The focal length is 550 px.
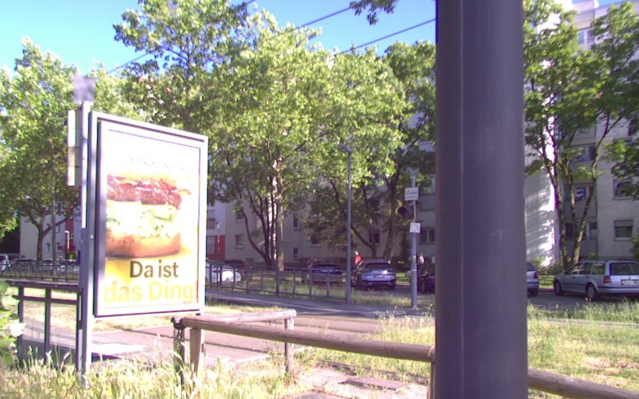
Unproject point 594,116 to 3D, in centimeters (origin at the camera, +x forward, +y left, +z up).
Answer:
(3308, -1545, 444)

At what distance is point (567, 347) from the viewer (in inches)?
311

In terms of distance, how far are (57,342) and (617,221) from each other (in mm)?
39792

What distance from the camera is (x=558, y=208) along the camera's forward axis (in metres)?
40.4

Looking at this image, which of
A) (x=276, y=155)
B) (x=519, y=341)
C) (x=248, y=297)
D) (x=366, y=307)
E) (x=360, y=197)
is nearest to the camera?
(x=519, y=341)

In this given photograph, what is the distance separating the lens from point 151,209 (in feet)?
18.5

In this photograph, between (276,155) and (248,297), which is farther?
(276,155)

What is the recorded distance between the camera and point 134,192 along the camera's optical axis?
5.50 metres

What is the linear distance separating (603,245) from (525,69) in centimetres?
4255

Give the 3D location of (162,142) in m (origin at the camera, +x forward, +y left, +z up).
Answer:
(5.88, 1.68, 0.58)

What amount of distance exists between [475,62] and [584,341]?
27.6 ft

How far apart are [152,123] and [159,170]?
50cm

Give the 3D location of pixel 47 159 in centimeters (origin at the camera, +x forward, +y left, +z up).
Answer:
(3223, 1623, 234)

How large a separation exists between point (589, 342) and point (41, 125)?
28017mm

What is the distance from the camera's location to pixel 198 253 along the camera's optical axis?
238 inches

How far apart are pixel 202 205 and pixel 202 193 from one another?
0.42ft

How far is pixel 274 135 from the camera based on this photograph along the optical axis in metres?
28.8

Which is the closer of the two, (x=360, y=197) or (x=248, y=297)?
(x=248, y=297)

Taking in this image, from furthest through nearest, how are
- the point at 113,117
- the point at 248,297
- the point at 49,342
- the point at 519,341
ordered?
the point at 248,297, the point at 519,341, the point at 49,342, the point at 113,117

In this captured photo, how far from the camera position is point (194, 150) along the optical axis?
6.20m

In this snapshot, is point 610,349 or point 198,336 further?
point 198,336

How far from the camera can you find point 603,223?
40.1m

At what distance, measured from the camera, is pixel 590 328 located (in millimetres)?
10356
